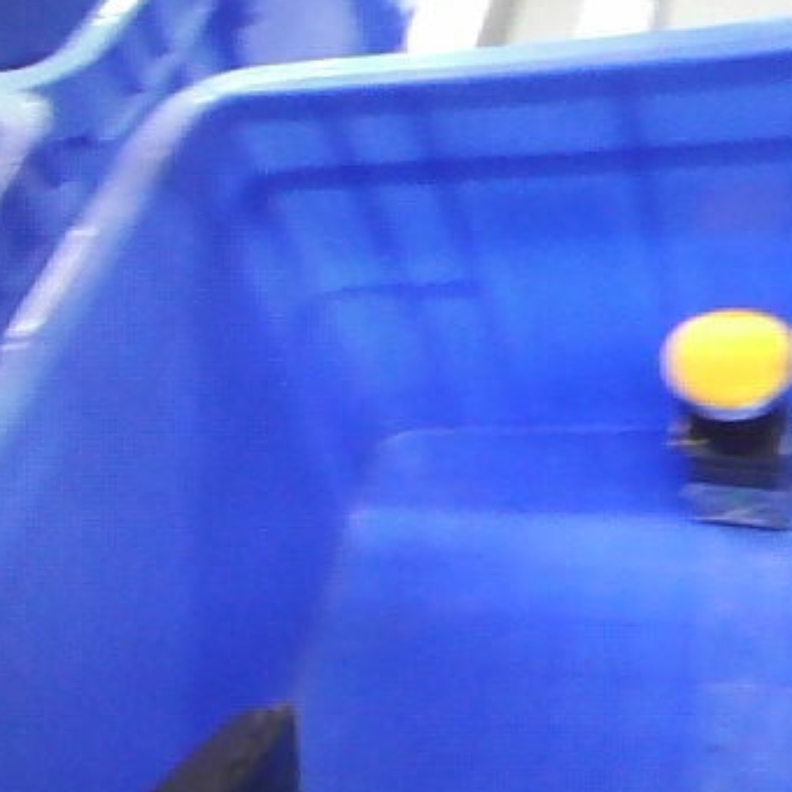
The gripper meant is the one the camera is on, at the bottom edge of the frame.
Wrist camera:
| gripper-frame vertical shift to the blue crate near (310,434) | down: 6.6 centimetres |
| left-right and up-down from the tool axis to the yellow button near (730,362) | right: 4.8 centimetres, then down: 2.3 centimetres |
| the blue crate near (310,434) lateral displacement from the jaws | left: 9.6 centimetres |
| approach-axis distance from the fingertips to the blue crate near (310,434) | 29.8 centimetres |
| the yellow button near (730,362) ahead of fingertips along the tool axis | 24.4 centimetres |
